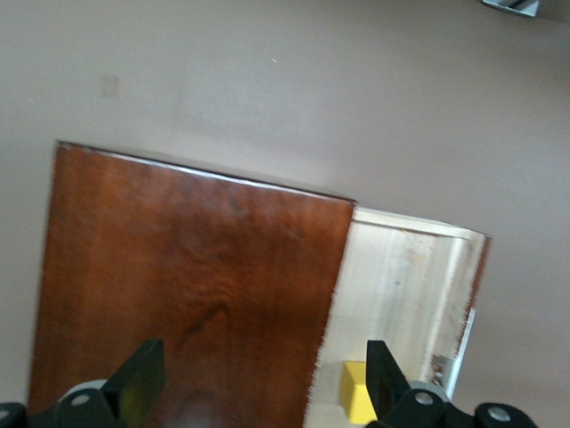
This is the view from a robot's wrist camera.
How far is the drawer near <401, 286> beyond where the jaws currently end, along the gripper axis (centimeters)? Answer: Approximately 25.2 cm.
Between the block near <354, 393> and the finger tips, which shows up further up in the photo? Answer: The finger tips.
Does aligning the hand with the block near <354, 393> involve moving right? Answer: Yes.
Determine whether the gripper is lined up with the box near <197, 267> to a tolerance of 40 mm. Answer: No.
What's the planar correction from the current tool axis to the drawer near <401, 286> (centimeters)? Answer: 14.8 cm to the right / 4.4 cm down.
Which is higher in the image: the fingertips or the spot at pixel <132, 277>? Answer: The spot at pixel <132, 277>.
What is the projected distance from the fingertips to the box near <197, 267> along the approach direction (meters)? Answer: Approximately 0.139 m.
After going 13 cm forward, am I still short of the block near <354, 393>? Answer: Yes.
